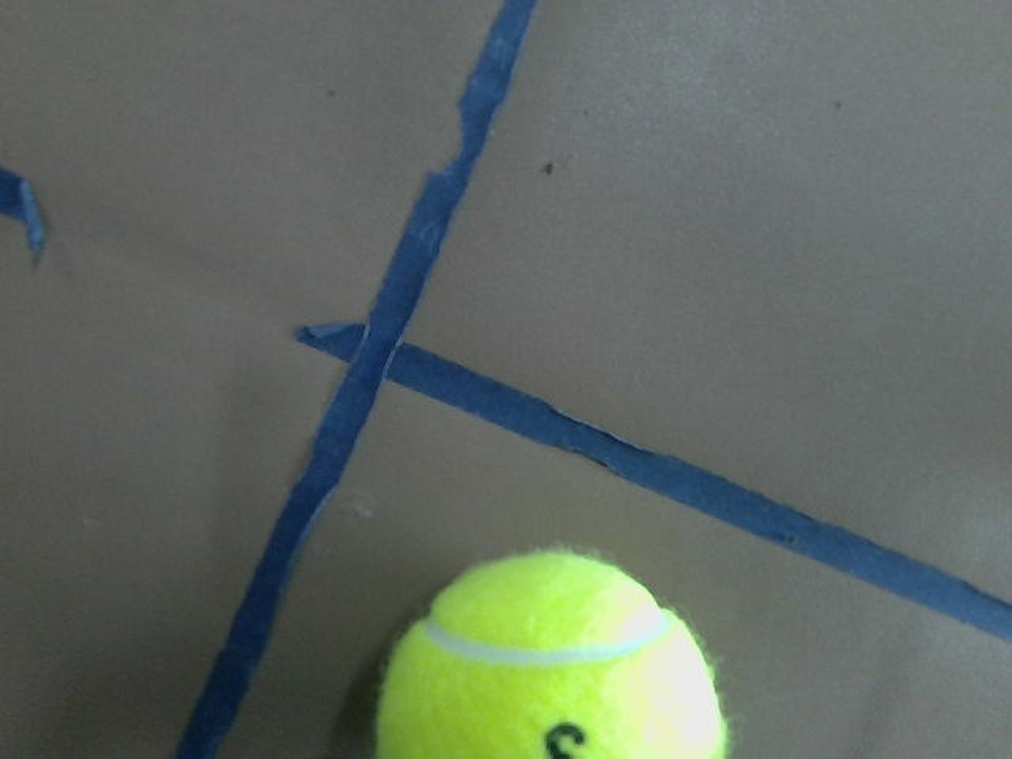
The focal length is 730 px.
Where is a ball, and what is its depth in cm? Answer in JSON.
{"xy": [546, 657], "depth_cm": 12.6}
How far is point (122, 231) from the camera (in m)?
0.17
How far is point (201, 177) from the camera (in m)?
0.18
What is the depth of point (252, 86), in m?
0.18
